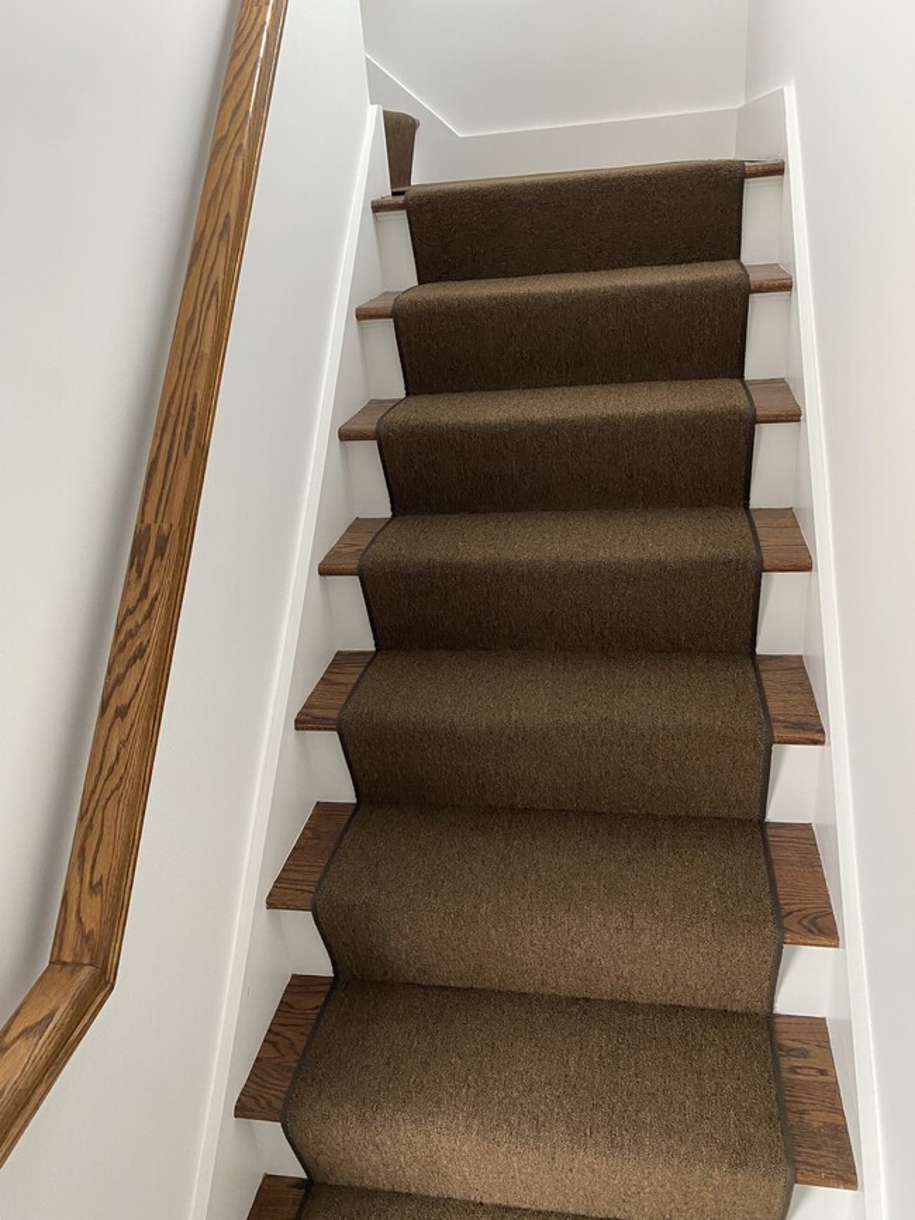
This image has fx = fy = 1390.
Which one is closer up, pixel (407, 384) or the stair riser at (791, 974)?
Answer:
stair riser at (791, 974)
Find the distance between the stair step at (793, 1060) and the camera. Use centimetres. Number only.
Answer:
211.3
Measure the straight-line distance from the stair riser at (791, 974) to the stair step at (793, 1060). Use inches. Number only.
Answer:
5.0
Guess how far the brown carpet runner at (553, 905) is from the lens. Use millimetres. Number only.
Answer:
2230
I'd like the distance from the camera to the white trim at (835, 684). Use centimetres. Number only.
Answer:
216.7
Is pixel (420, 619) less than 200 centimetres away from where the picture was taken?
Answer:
Nope.
